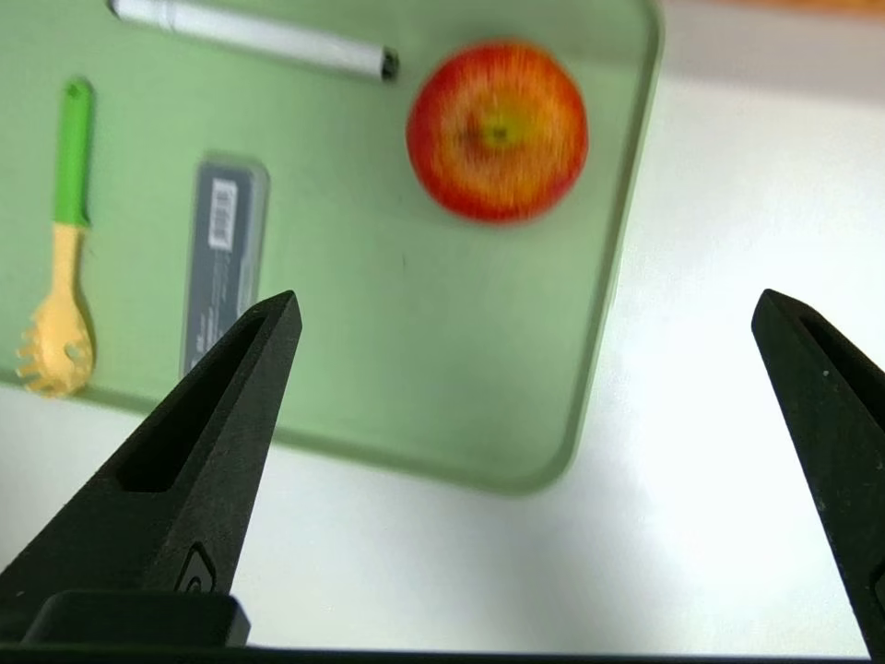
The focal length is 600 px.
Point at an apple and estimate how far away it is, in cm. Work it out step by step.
Location: (499, 116)
Endpoints: (434, 198), (563, 69)
Size in pixels = √((563 − 434)² + (198 − 69)²) = 182 px
True size ≈ 7.2 cm
Distance from the camera = focal length × true size / size in pixels = 600 × 7.2 / 182 = 23.7 cm
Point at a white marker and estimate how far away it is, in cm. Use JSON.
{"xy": [265, 35], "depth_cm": 29.5}
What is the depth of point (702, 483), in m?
0.319
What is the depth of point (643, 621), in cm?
33.5
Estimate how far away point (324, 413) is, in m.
0.339
